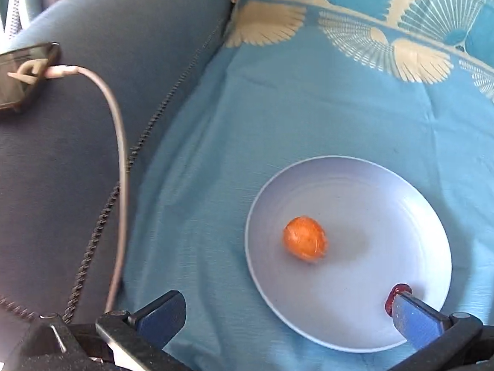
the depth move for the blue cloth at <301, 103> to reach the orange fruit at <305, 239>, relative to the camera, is closer
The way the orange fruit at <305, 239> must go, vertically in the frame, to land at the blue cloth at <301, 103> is up.
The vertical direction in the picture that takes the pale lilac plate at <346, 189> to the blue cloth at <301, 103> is up.
